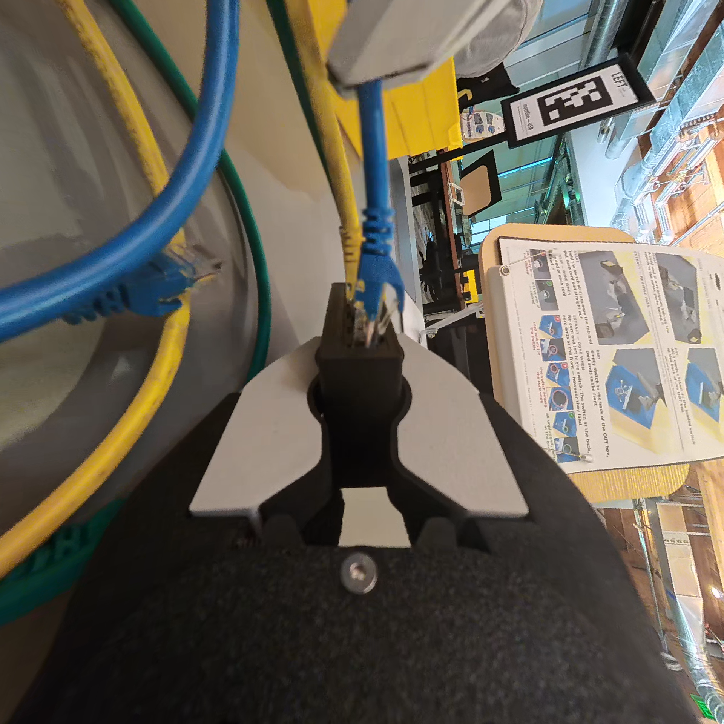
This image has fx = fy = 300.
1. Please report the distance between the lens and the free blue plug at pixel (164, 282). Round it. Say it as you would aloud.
seven centimetres
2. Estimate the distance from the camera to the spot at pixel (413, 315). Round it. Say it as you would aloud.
fifty centimetres
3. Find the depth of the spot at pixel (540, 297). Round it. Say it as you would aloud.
thirty-seven centimetres
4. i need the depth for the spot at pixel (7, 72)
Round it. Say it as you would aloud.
seven centimetres
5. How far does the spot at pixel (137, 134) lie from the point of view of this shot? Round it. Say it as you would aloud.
nine centimetres
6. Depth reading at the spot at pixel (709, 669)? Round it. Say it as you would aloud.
three hundred sixty-two centimetres
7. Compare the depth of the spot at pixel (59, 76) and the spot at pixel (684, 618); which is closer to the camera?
the spot at pixel (59, 76)
